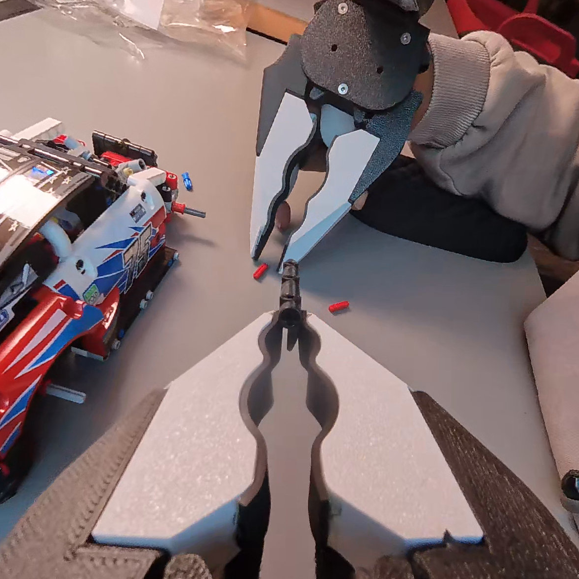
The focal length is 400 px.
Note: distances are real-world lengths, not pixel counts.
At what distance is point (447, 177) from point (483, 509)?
0.34 metres

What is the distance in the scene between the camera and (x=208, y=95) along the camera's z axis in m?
0.47

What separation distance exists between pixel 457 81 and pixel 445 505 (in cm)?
33.5

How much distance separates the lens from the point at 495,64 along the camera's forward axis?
12.98 inches

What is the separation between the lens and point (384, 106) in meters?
0.26

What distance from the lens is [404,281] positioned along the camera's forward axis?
315 millimetres

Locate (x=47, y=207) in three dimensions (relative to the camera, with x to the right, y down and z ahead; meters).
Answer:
(-0.097, -0.031, 0.168)

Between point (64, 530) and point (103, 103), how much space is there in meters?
0.41

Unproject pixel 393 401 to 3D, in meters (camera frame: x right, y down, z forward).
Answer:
(0.025, 0.027, 0.090)

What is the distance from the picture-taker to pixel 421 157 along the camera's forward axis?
0.37m

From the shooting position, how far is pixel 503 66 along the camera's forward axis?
12.85 inches

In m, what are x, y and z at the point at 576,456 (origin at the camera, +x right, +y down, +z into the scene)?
(0.165, 0.097, 0.213)

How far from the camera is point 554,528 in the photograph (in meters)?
0.06

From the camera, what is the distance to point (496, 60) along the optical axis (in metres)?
0.33

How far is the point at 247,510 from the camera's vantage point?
6.4 cm
